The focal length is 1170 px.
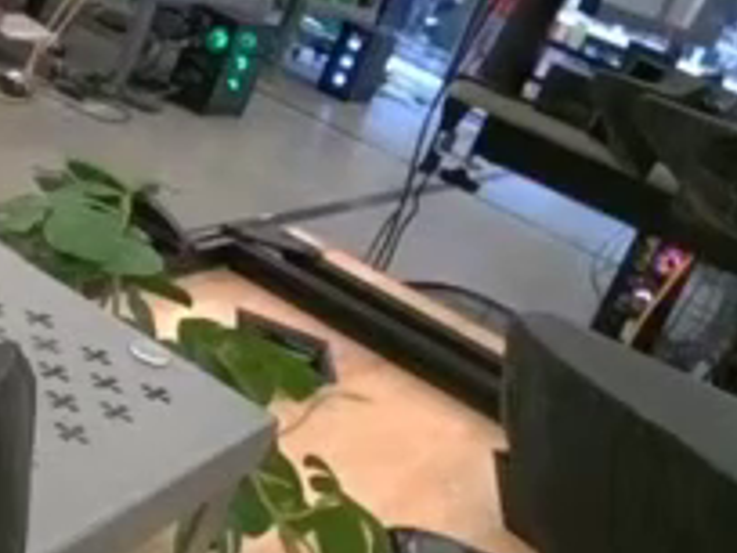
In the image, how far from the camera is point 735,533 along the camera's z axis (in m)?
0.078

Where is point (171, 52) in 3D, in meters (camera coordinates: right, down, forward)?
(-0.823, -0.930, 4.755)

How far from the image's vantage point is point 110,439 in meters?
0.210

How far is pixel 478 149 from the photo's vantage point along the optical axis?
1.267m

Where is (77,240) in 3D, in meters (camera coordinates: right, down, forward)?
(-0.098, -0.012, 0.383)

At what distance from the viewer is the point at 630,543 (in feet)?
0.297

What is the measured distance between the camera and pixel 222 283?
0.789 meters

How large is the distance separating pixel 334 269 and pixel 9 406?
0.798 meters

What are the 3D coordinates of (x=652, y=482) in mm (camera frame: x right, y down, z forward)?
(19, 14, 87)

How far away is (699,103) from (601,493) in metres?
0.547

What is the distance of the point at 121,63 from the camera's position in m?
4.521

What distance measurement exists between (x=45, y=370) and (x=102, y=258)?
6.57 inches

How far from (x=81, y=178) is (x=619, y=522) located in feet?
1.182

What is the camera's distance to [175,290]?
42.9 centimetres

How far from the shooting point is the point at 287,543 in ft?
1.611

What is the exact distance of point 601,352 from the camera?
0.329ft
